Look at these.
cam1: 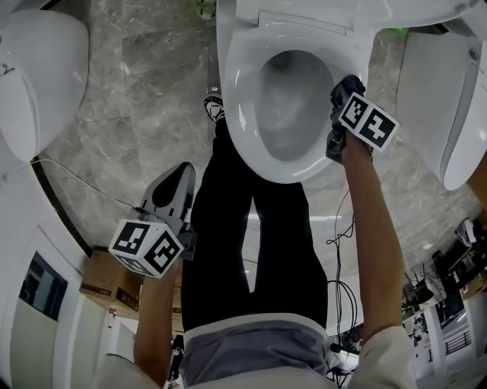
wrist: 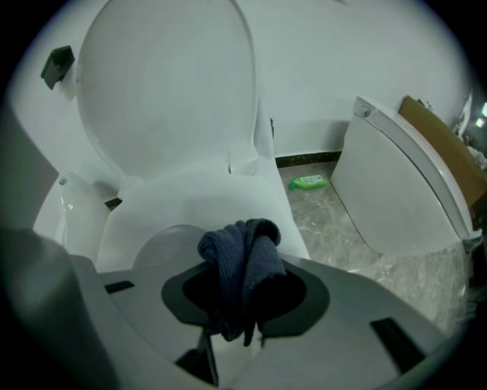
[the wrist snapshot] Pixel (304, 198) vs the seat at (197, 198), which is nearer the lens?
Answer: Comparing how far pixel (304, 198) and the seat at (197, 198) are from the camera, the nearer is the seat at (197, 198).
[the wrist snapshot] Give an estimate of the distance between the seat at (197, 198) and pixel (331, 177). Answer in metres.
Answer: Measured in 3D, the distance from the seat at (197, 198) to pixel (331, 177) is 0.760 meters.
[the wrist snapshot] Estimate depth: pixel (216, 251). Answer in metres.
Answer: Along the camera's viewing axis, pixel (216, 251) is 0.079 meters out.
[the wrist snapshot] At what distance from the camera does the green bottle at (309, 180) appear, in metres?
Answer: The depth at the green bottle at (309, 180) is 0.620 meters.
